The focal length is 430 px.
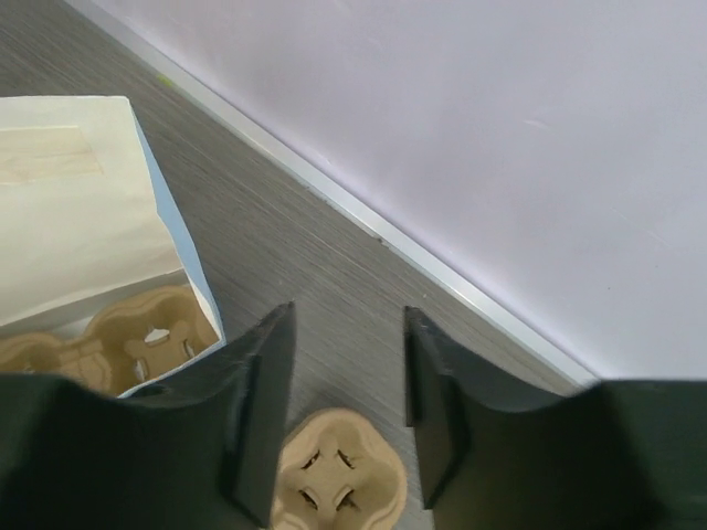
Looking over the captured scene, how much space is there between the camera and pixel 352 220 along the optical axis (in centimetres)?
49.7

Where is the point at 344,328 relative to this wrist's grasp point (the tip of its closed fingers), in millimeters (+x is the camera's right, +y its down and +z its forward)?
(-9, 48, 301)

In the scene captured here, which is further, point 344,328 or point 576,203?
point 344,328

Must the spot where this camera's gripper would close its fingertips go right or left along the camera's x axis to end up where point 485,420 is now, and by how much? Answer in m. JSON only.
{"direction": "right", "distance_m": 0.021}

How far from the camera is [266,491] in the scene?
4.38 inches

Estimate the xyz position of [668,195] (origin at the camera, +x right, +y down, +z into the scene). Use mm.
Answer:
(221, -48, 301)

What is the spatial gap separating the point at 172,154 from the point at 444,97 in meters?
0.29

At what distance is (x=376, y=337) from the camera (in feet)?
1.50

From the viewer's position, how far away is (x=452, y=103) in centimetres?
34.5

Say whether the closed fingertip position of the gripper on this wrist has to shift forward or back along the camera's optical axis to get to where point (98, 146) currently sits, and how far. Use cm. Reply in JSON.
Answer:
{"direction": "forward", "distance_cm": 5.4}

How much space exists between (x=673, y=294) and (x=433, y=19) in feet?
0.98

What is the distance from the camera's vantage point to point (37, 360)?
0.34 metres

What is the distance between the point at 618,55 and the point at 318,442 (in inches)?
13.78

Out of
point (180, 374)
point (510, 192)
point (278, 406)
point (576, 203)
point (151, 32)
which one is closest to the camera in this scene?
point (180, 374)

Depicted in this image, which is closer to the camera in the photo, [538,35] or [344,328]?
[538,35]

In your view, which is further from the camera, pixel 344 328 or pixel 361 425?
pixel 344 328

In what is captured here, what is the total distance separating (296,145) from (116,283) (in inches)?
9.97

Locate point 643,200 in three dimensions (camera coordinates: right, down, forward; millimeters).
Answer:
(212, -47, 315)

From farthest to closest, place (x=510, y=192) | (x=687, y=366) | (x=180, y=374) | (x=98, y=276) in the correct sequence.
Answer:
1. (x=687, y=366)
2. (x=510, y=192)
3. (x=98, y=276)
4. (x=180, y=374)

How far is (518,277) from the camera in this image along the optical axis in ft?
1.54

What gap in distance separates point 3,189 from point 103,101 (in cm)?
8.3

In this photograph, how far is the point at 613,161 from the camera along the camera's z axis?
305mm

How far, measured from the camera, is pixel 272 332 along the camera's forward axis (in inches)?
4.53

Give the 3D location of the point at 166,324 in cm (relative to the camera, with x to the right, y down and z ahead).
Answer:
(-17.4, 5.5, 39.8)

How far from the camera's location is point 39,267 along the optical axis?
0.930 ft

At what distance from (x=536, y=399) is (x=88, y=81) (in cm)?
55.5

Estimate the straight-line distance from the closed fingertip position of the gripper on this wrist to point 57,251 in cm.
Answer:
23.0
